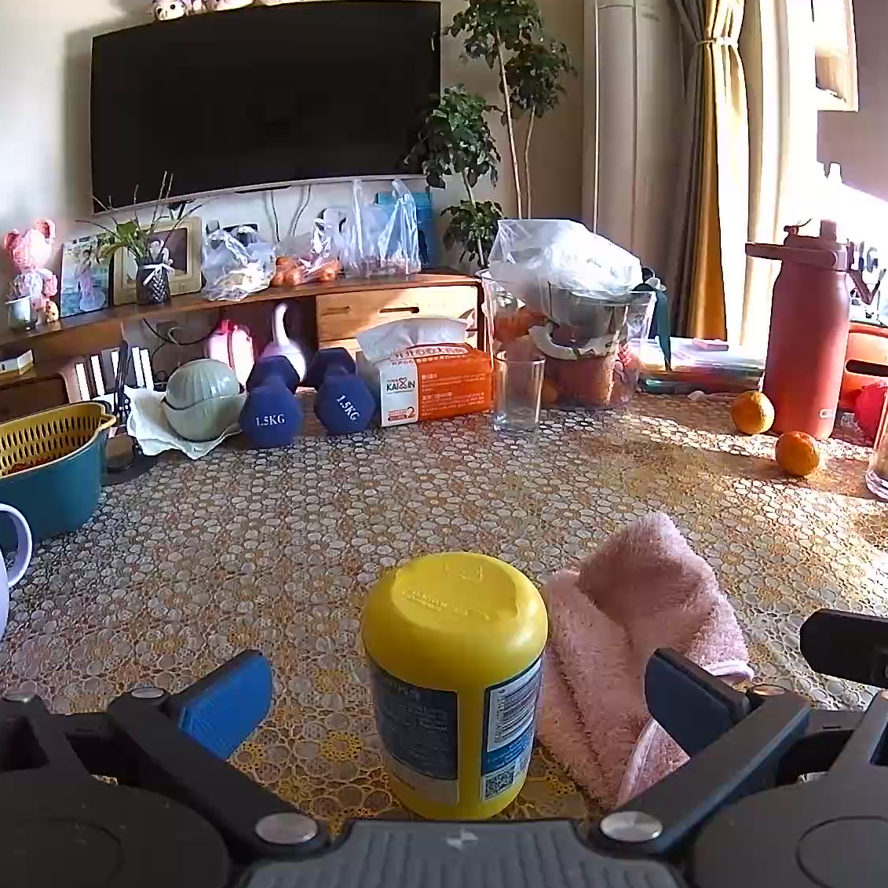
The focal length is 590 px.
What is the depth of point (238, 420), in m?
0.569
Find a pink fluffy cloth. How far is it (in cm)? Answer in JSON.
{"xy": [646, 592], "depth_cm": 28.5}
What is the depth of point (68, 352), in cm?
157.0
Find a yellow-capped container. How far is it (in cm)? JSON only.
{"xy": [454, 627], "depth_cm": 17.3}
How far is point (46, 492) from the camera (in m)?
0.376
